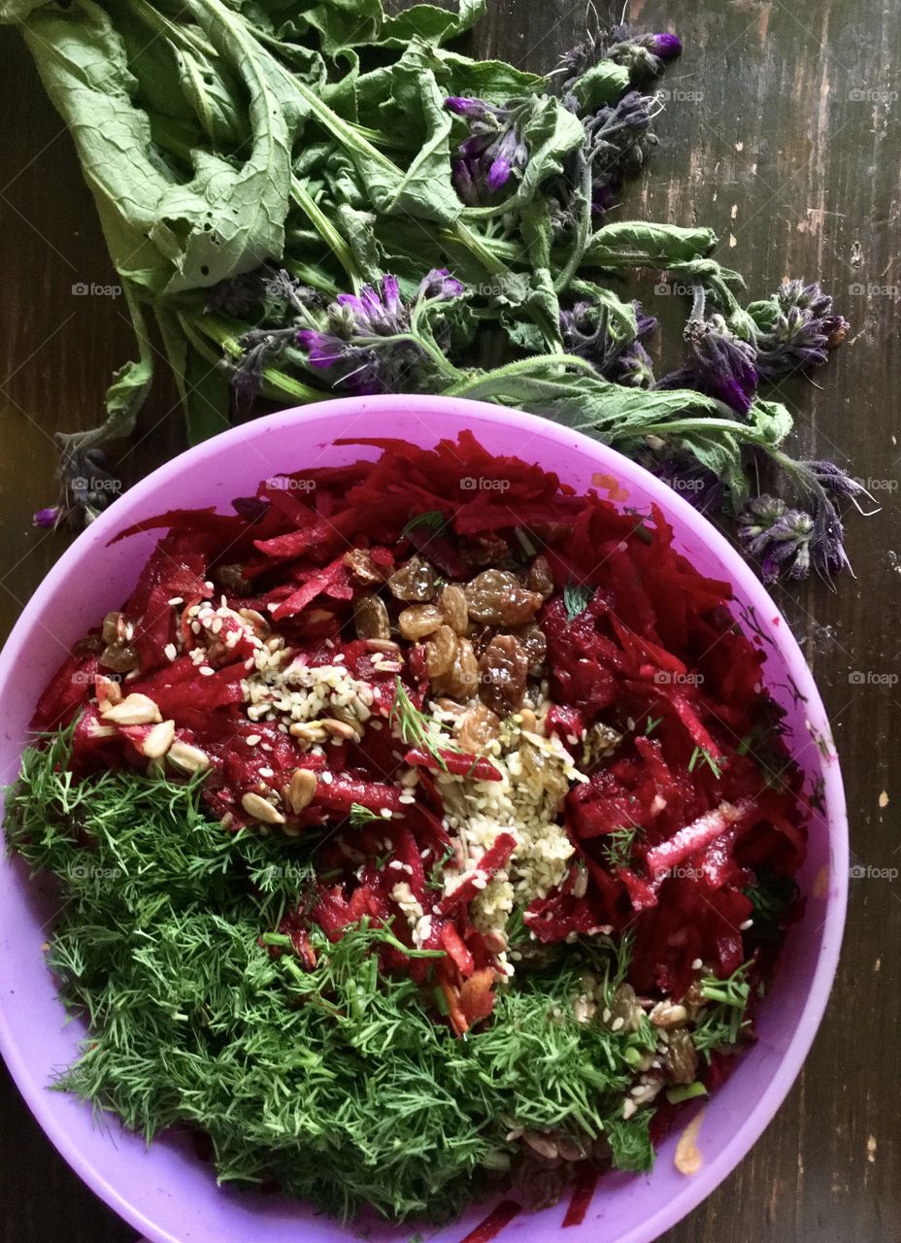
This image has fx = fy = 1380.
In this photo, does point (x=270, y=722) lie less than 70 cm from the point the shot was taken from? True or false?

true

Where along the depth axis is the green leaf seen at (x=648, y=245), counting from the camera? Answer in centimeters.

35 cm

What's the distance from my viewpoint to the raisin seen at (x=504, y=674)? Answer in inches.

13 in

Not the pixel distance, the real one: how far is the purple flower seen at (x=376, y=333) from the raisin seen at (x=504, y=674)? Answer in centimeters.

9 cm

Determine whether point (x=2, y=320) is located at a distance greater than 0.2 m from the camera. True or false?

true

